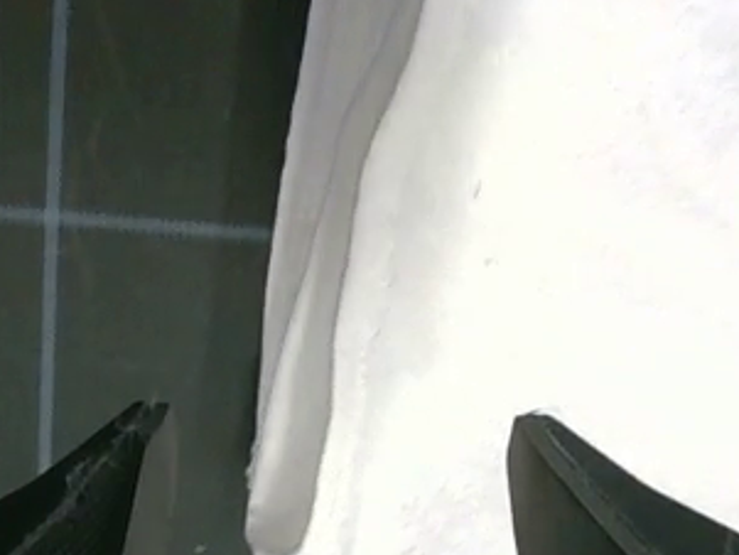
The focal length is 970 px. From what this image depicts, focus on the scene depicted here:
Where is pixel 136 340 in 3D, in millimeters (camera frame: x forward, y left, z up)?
(232, 56, -15)

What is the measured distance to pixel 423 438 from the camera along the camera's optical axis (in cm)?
21.7

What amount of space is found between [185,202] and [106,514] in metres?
0.124

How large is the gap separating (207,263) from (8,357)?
53 millimetres

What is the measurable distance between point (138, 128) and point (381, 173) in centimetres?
6.5

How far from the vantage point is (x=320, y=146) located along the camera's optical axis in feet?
0.688

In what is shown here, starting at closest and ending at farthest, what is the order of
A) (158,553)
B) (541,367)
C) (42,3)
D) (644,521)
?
(644,521)
(158,553)
(42,3)
(541,367)

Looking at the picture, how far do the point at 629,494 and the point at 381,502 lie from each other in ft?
0.401

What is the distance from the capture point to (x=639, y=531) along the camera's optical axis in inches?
3.61

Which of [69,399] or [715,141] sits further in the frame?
[69,399]

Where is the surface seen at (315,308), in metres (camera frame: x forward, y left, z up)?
(0.196, 0.011, -0.006)

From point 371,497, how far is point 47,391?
83 millimetres

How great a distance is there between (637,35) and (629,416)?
9.4cm

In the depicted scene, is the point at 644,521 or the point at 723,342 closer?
the point at 644,521

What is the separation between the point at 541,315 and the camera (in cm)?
21.5

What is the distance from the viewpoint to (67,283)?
0.732 ft

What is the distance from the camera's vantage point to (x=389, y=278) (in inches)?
7.58

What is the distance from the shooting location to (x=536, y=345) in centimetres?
21.8

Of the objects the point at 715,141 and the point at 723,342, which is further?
the point at 723,342

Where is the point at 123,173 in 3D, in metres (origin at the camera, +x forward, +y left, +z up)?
(0.216, 0.055, 0.023)

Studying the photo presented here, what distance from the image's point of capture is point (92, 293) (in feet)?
0.740

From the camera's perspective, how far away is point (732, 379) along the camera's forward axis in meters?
0.236

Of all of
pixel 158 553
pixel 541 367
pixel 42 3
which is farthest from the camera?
pixel 541 367
